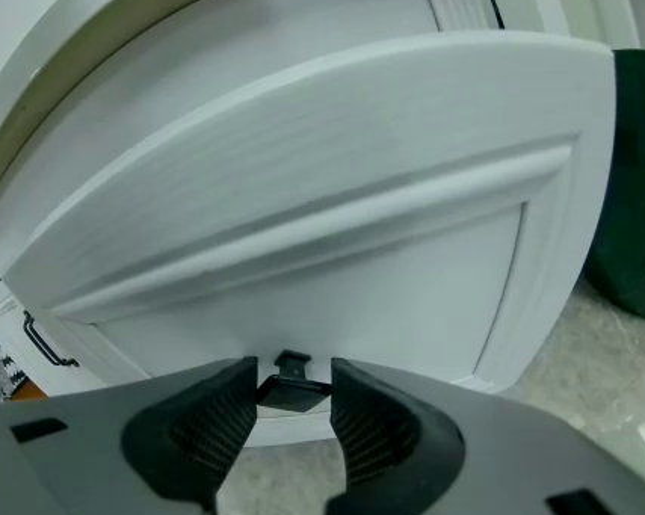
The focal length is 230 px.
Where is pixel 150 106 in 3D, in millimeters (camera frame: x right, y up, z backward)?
(-116, 104, -112)

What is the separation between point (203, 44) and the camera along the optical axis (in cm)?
9.9

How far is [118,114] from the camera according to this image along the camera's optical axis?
0.356 feet

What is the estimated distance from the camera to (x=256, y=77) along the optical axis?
117mm

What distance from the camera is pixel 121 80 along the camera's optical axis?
9.7 centimetres

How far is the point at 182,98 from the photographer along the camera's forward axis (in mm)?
115

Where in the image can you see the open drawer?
(317, 207)

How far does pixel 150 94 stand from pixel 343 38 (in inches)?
5.32

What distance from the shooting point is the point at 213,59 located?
106 millimetres

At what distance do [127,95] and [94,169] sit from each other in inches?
2.62

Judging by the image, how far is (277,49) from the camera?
0.109 m

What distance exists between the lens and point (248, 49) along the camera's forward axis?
0.349ft

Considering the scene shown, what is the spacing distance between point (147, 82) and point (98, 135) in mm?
58

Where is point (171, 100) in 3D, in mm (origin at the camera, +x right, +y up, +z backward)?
(-99, 105, -114)
